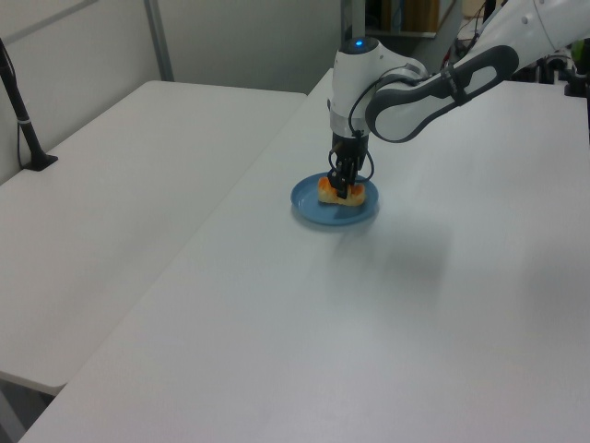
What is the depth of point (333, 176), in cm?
115.2
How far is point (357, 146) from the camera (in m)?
1.121
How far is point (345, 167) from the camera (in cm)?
116.0
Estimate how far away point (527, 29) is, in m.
0.855
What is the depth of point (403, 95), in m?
0.932
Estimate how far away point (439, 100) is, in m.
0.916
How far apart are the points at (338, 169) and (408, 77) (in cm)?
25.1
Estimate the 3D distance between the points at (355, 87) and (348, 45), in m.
0.073
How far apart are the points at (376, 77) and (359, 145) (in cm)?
15.1
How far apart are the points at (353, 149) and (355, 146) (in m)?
0.009
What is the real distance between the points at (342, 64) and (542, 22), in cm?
32.6
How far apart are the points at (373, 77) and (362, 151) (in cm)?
17.2
